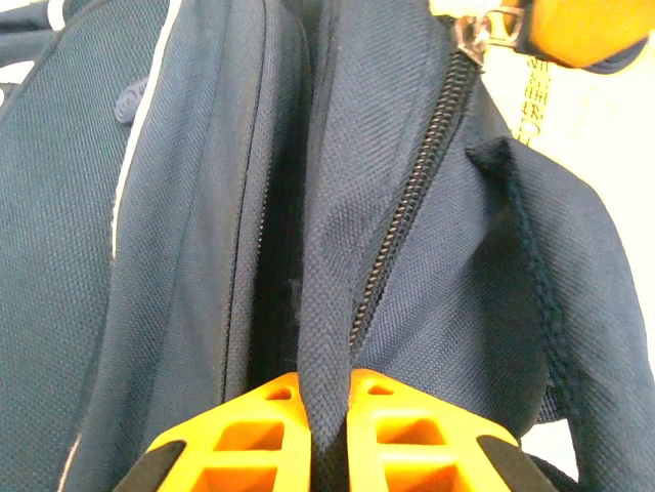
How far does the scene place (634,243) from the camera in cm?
23.8

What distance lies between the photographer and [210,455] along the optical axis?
0.060 metres

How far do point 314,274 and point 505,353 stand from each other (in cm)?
7.8

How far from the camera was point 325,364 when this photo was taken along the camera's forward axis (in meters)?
0.072

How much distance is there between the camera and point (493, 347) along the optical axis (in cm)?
12.4

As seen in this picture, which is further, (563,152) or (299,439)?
(563,152)

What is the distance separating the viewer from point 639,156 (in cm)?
26.8

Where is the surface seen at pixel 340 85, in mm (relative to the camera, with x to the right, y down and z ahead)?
(4, -36, 89)

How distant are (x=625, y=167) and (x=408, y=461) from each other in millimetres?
291

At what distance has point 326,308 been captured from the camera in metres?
0.078

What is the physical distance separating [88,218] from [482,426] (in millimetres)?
142

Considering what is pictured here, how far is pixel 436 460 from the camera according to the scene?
5.8 centimetres

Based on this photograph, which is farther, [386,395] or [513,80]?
[513,80]

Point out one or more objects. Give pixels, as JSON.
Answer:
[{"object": "backpack", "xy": [195, 205]}]

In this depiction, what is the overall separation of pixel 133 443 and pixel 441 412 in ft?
0.338

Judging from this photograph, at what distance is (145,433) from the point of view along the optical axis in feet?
0.411

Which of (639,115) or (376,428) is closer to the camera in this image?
(376,428)

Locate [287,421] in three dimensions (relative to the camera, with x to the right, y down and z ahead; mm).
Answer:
(-6, 30, 69)
